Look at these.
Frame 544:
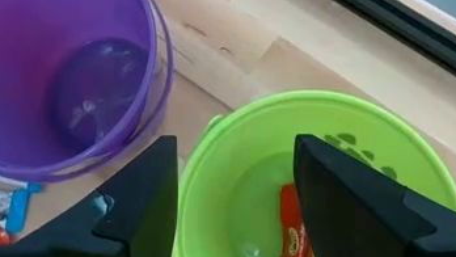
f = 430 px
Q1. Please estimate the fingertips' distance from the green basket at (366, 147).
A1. 0.177 m

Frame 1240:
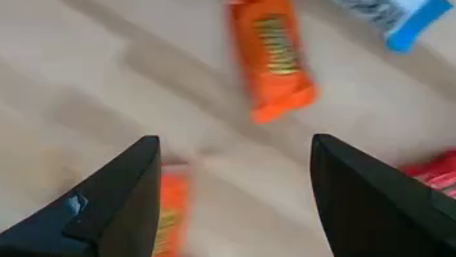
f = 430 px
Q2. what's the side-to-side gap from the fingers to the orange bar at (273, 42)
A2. 0.022 m right

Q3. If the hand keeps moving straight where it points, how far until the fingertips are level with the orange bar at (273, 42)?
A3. 0.108 m

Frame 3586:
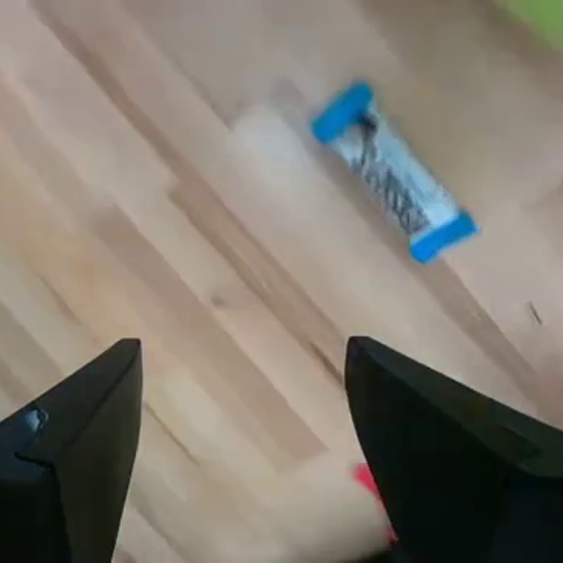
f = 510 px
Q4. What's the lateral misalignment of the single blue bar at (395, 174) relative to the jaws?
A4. 0.083 m right

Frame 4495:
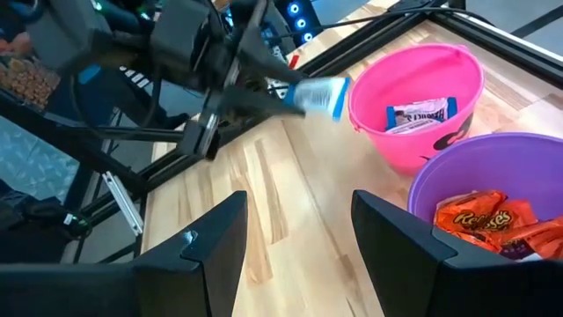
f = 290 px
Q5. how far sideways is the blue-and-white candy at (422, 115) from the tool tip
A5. 0.187 m right

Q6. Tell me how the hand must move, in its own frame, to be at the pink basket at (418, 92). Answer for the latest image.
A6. 0.188 m right; 0.000 m up; 0.320 m forward

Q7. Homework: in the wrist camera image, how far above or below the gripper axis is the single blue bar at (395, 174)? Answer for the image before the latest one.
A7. 0.016 m up

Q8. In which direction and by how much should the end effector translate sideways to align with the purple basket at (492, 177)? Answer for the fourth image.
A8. 0.202 m right

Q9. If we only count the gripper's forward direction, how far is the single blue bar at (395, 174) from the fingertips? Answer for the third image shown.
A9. 0.162 m

